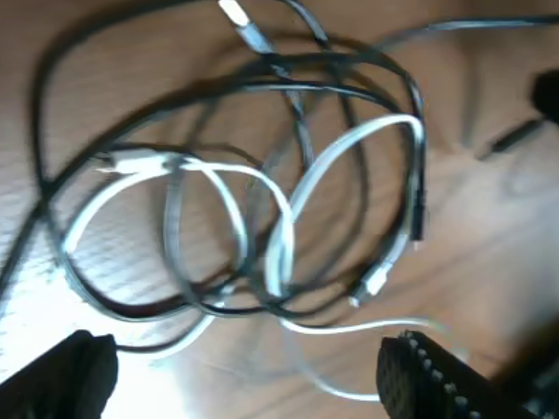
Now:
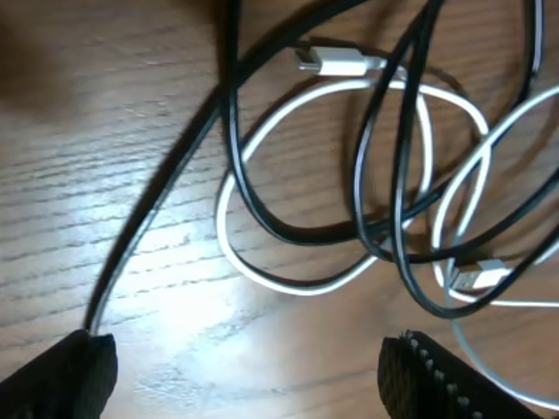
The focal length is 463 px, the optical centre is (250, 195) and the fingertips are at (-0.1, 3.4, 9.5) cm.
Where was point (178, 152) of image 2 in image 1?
[14, 256]
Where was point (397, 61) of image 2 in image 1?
[183, 156]
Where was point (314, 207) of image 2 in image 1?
[147, 286]
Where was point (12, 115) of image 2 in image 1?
out of view
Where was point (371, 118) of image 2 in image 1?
[174, 202]
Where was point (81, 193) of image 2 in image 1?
out of view
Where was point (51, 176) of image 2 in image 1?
out of view
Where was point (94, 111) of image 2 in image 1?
out of view
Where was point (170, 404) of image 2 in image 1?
out of view
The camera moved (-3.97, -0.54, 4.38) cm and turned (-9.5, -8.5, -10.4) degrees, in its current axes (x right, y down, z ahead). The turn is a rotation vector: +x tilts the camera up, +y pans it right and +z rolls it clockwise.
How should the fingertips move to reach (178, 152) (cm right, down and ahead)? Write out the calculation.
Same point in image 1: (14, 256)
Lens distortion: small
Without the rotation = (14, 256) rotated by (9.5, 8.5, 10.4) degrees = (95, 143)
Parallax in x = 95 - 178 = -83 px
Pixels from centre = 95 - 250 = -155 px
Depth = (focal length * move right - pixels from centre * move ahead) / parallax = (463 * (-3.97) - (-155) * 4.38) / (-83) = (-1838.11 - (-678.9)) / (-83) = -1159.21 / (-83) = 14.0 cm
Right of the camera = (x - centre x) * depth / focal length = (178 - 250) * 14.0 / 463 = -2.2 cm
Down from the camera = (y - centre y) * depth / focal length = (152 - 195) * 14.0 / 463 = -1.3 cm
From the fingertips = (right, down, depth) - fingertips = (-2.2, -1.3, 14.0) - (-0.1, 3.4, 9.5) = (-2.1, -4.7, 4.5) cm
Would the fingertips close on that exact spot? no
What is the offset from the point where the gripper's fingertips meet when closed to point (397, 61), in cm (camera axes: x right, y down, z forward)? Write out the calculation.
Same point in image 1: (183, 156)
Lens distortion: small
Without the rotation = (183, 156) rotated by (9.5, 8.5, 10.4) degrees = (266, 72)
Parallax in x = 266 - 397 = -131 px
Pixels from centre = 266 - 250 = 16 px
Depth = (focal length * move right - pixels from centre * move ahead) / parallax = (463 * (-3.97) - 16 * 4.38) / (-131) = (-1838.11 - 70.08) / (-131) = -1908.19 / (-131) = 14.6 cm
Right of the camera = (x - centre x) * depth / focal length = (397 - 250) * 14.6 / 463 = 4.6 cm
Down from the camera = (y - centre y) * depth / focal length = (61 - 195) * 14.6 / 463 = -4.2 cm
From the fingertips = (right, down, depth) - fingertips = (4.6, -4.2, 14.6) - (-0.1, 3.4, 9.5) = (4.7, -7.6, 5.1) cm
Would the fingertips close on that exact spot? no
